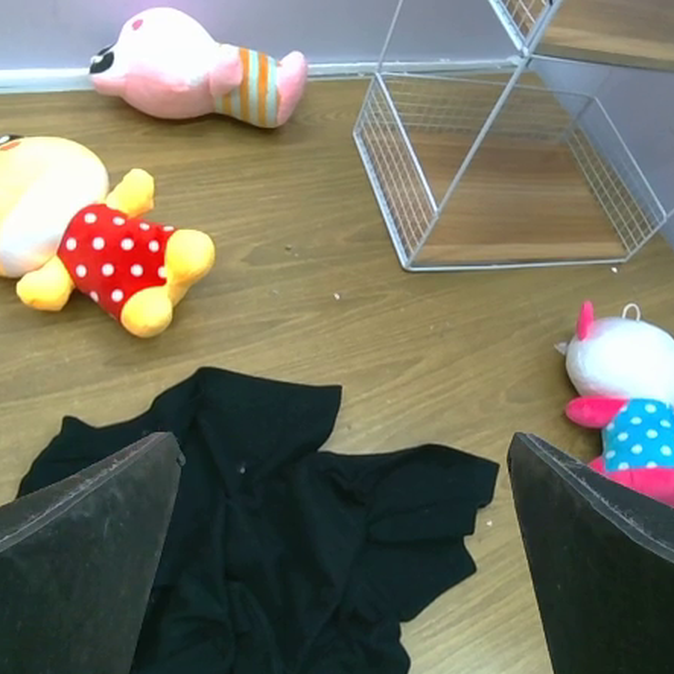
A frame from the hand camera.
- fingertips to the black garment at (256, 563): 267 millimeters.
